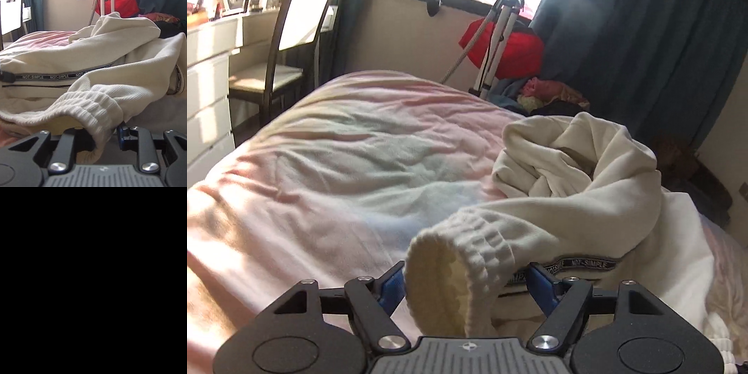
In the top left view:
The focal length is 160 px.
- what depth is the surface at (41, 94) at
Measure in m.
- 0.205 m.
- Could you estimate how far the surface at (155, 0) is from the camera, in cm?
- 118.8 cm.
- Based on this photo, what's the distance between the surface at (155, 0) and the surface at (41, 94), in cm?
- 145.7 cm.
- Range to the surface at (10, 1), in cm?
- 113.0 cm.
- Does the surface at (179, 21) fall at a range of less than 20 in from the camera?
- No.
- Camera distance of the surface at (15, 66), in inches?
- 7.6 in.
